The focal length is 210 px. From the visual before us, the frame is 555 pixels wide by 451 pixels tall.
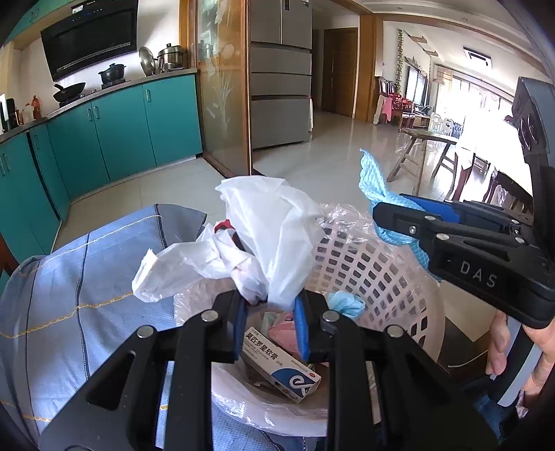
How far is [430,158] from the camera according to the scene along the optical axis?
214.5 centimetres

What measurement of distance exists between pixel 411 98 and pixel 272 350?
5.62 m

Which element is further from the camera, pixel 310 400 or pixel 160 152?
pixel 160 152

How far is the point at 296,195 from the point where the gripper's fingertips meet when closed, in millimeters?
54

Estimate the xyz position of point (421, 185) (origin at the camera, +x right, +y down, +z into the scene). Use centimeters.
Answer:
(134.0, -32.9, 151.1)

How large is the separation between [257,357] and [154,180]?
1.54 metres

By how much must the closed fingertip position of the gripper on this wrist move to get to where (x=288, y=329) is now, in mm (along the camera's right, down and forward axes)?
(26, 114, 140)

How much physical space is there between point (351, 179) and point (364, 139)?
1.35 meters

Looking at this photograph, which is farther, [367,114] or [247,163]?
[367,114]

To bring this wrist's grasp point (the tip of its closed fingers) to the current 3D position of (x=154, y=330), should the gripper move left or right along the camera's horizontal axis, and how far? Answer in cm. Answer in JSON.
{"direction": "left", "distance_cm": 4.4}

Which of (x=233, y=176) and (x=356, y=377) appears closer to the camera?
(x=356, y=377)

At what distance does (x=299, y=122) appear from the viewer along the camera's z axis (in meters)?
1.91

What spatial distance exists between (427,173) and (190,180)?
222.7 centimetres

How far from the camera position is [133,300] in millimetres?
214

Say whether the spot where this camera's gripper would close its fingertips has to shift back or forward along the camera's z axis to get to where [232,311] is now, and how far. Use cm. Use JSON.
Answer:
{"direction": "back", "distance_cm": 4.6}

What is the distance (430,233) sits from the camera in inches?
3.60

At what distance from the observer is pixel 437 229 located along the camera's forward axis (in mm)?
85

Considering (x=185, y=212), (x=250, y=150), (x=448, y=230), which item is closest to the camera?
(x=448, y=230)

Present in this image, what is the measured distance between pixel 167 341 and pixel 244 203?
76mm

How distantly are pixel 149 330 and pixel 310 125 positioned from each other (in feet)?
8.56

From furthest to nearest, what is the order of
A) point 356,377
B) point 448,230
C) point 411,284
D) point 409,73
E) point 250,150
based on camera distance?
point 409,73 → point 250,150 → point 411,284 → point 448,230 → point 356,377

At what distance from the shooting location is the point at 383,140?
8.191ft

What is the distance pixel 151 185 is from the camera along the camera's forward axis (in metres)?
1.37

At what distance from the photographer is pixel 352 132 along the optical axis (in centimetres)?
268.8

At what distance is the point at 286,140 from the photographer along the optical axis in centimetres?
194.9

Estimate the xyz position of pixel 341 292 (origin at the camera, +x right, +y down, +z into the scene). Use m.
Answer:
(0.116, 0.113, 0.321)

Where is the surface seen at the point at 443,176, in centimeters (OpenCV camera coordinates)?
(192.1, -51.7, 173.7)
